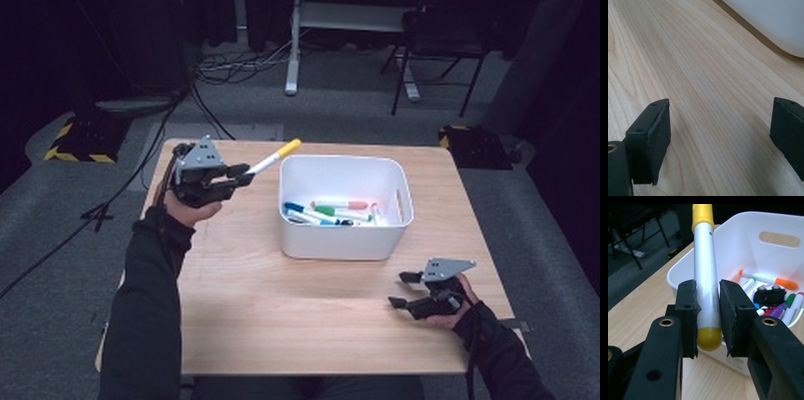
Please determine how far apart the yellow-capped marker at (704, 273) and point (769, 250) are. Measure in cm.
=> 32 centimeters
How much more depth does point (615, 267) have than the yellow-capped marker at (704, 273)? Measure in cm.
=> 170 centimeters
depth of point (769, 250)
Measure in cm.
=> 39 centimeters
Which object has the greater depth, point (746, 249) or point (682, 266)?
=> point (746, 249)
